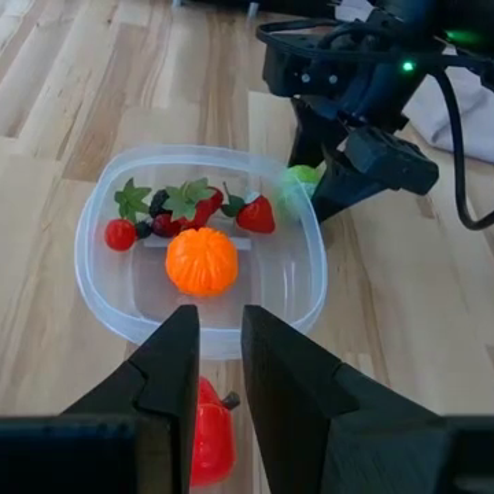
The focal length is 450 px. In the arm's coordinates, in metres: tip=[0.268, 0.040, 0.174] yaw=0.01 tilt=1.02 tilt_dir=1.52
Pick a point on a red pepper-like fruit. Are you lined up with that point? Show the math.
Red pepper-like fruit: pixel (212, 428)
Going straight down, the gripper lands at: (174, 487)
Error right in the image ≈ 0.018 m
Error up in the image ≈ 0.022 m
Image right, in the arm's axes = (cos(yaw), sin(yaw)) = (cos(0.01), sin(0.01)) = (1.000, 0.010)
Image up, in the arm's axes = (-sin(yaw), cos(yaw)) = (-0.010, 1.000)
Move = error right × image right + error up × image up = 0.018 × (1.000, 0.010) + 0.022 × (-0.010, 1.000) = (0.018, 0.022) m
New position = tip + move = (0.268, 0.040) + (0.018, 0.022) = (0.286, 0.062) m
Distance to move = √(0.018² + 0.022²) = 0.028 m
Lined up (within 0.02 m)? 0.028 ≥ 0.02, so no
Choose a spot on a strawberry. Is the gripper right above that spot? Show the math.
Strawberry: pixel (257, 214)
Going straight down, the gripper lands at: (174, 487)
Error right in the image ≈ 0.061 m
Error up in the image ≈ 0.191 m
Image right, in the arm's axes = (cos(yaw), sin(yaw)) = (cos(0.01), sin(0.01)) = (1.000, 0.010)
Image up, in the arm's axes = (-sin(yaw), cos(yaw)) = (-0.010, 1.000)
Move = error right × image right + error up × image up = 0.061 × (1.000, 0.010) + 0.191 × (-0.010, 1.000) = (0.059, 0.192) m
New position = tip + move = (0.268, 0.040) + (0.059, 0.192) = (0.327, 0.232) m
Distance to move = √(0.059² + 0.192²) = 0.201 m
Lined up (within 0.02 m)? 0.201 ≥ 0.02, so no
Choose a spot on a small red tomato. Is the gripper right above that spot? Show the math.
Small red tomato: pixel (121, 235)
Going straight down, the gripper lands at: (174, 487)
Error right in the image ≈ -0.045 m
Error up in the image ≈ 0.169 m
Image right, in the arm's axes = (cos(yaw), sin(yaw)) = (cos(0.01), sin(0.01)) = (1.000, 0.010)
Image up, in the arm's axes = (-sin(yaw), cos(yaw)) = (-0.010, 1.000)
Move = error right × image right + error up × image up = -0.045 × (1.000, 0.010) + 0.169 × (-0.010, 1.000) = (-0.047, 0.169) m
New position = tip + move = (0.268, 0.040) + (-0.047, 0.169) = (0.221, 0.209) m
Distance to move = √((-0.047)² + 0.169²) = 0.175 m
Lined up (within 0.02 m)? 0.175 ≥ 0.02, so no
